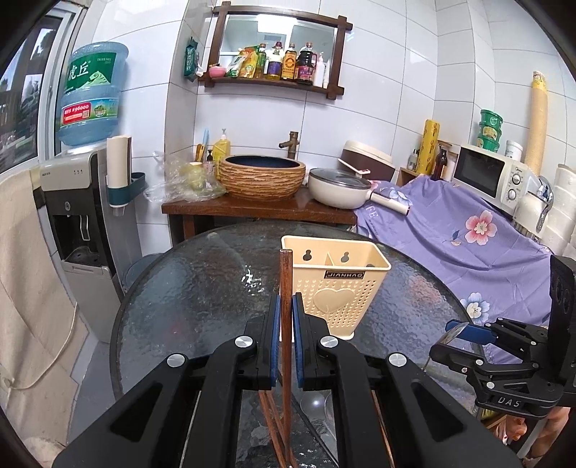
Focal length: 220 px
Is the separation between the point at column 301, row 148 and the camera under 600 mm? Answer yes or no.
No
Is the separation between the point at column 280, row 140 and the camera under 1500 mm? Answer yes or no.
Yes
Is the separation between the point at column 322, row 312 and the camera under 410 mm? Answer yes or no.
Yes
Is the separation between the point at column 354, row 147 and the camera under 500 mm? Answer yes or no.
No
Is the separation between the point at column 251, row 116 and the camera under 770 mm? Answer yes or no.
No
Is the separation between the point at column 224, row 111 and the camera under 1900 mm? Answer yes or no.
Yes
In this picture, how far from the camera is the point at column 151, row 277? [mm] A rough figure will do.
405
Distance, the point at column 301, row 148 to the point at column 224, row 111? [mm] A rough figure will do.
480
